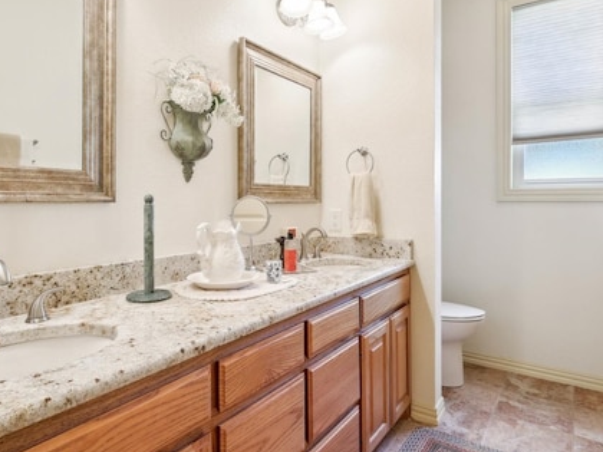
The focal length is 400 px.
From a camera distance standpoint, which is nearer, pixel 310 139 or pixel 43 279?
pixel 43 279

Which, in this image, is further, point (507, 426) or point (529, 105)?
point (529, 105)

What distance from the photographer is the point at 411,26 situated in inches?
82.0

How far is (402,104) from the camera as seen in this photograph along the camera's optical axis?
2127 mm

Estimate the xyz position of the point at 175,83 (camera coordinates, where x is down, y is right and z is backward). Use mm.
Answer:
(-529, -470, -1430)

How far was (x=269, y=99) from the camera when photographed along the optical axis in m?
1.99

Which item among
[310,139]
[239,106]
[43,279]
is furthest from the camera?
[310,139]

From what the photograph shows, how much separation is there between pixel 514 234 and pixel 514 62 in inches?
45.3

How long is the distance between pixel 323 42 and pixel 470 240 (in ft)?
5.50

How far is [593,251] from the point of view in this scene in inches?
98.4

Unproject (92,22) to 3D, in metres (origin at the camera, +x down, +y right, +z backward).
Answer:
(-0.65, -0.67, -1.21)

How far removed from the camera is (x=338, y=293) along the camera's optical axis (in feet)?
4.63

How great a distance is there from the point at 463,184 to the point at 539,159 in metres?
0.48

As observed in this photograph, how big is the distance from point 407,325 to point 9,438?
1.80 metres

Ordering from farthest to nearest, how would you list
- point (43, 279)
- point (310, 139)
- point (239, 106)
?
point (310, 139)
point (239, 106)
point (43, 279)

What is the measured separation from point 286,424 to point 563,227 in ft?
7.36

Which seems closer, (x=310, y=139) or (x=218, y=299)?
(x=218, y=299)

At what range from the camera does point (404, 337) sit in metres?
2.05

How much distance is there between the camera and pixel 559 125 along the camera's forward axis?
8.52 ft

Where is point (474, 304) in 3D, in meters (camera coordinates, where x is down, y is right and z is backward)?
(0.54, 1.19, -2.87)

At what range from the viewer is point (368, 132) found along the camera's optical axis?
7.37 feet

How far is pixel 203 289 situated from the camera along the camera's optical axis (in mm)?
1361

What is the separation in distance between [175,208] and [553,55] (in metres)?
2.57
